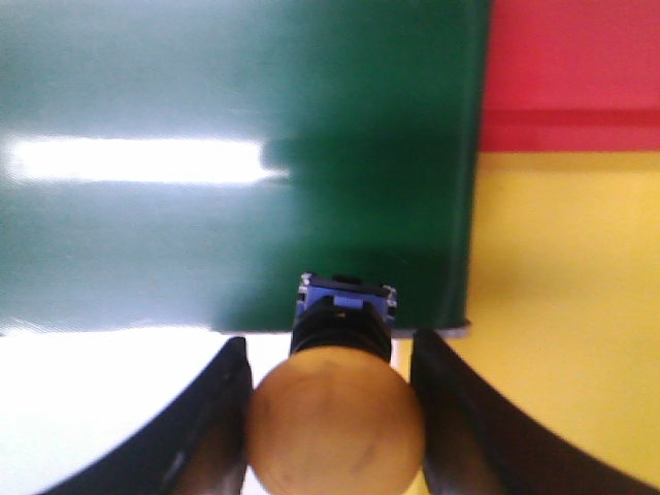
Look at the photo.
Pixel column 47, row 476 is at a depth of 30.6 cm.
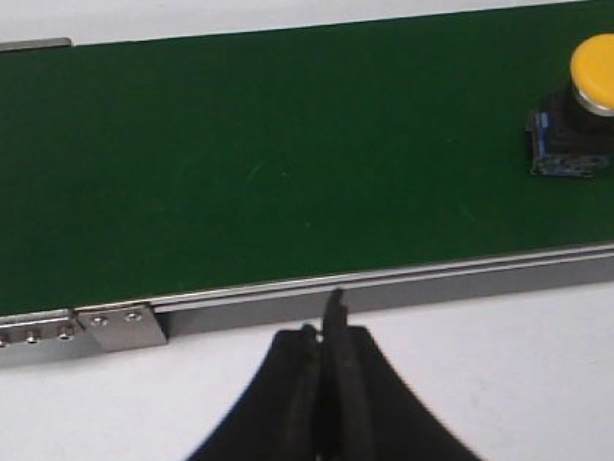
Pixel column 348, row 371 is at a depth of 10.0 cm.
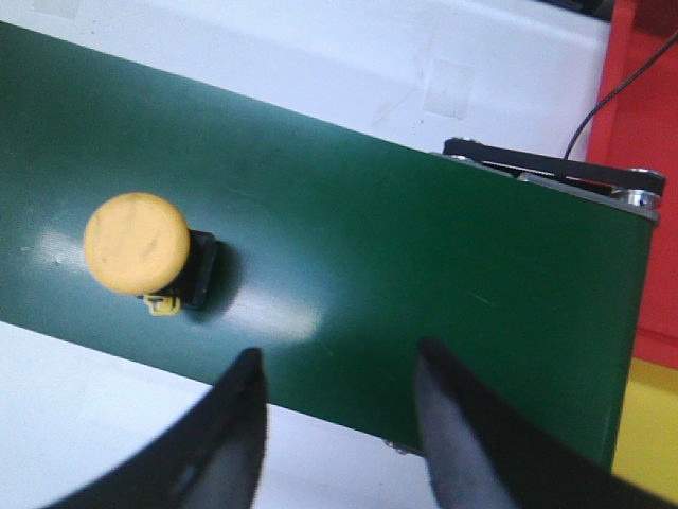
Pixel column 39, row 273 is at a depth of 25.7 cm.
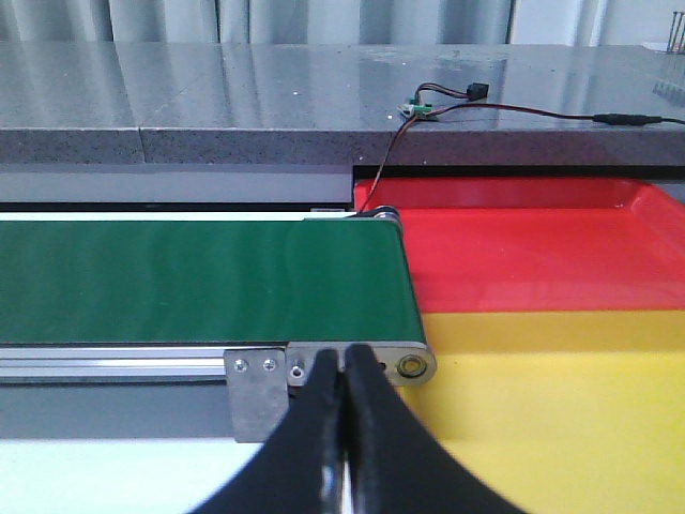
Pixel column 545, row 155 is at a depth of 55.3 cm.
